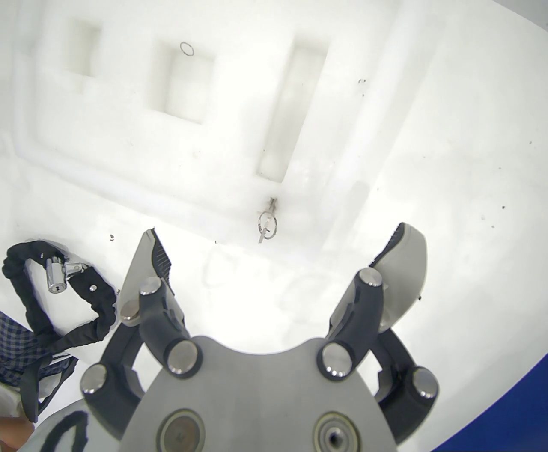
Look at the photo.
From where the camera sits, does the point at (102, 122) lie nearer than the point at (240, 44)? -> No
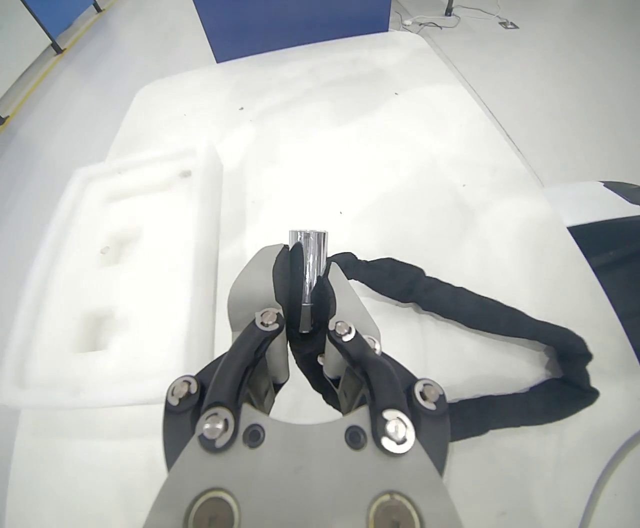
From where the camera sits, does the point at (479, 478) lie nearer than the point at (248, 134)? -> Yes
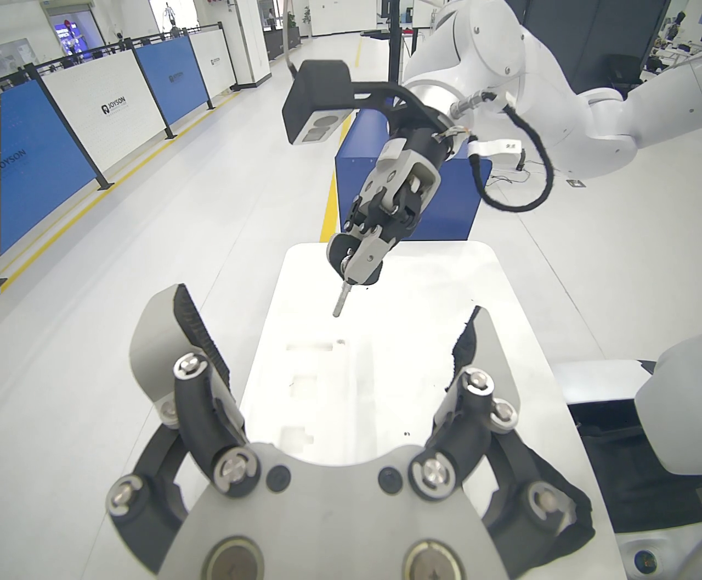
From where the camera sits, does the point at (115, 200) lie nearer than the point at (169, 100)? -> Yes
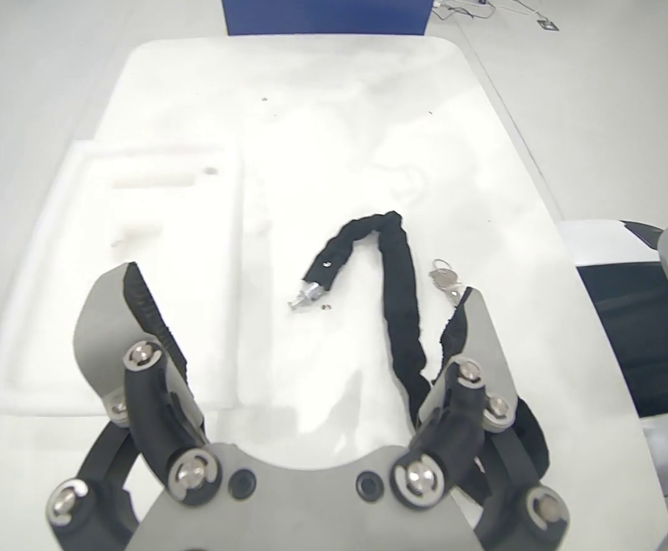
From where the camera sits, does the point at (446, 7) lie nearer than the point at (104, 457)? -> No
